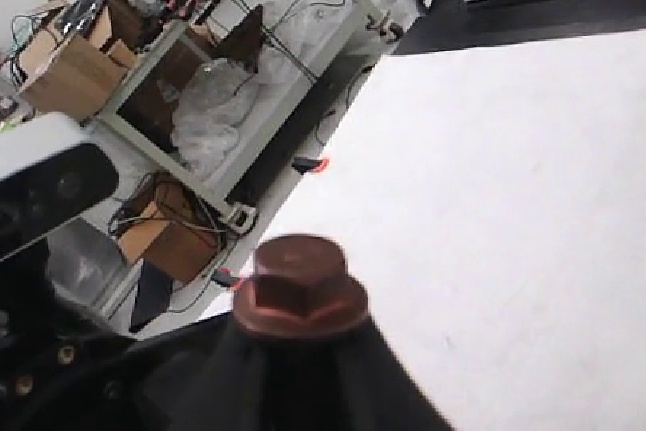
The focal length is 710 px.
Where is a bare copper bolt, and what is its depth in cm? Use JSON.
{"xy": [300, 293], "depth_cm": 10.0}
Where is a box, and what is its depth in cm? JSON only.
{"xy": [175, 246], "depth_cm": 245.0}
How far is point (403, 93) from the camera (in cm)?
74.2
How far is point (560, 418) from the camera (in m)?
0.390
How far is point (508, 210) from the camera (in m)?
0.522
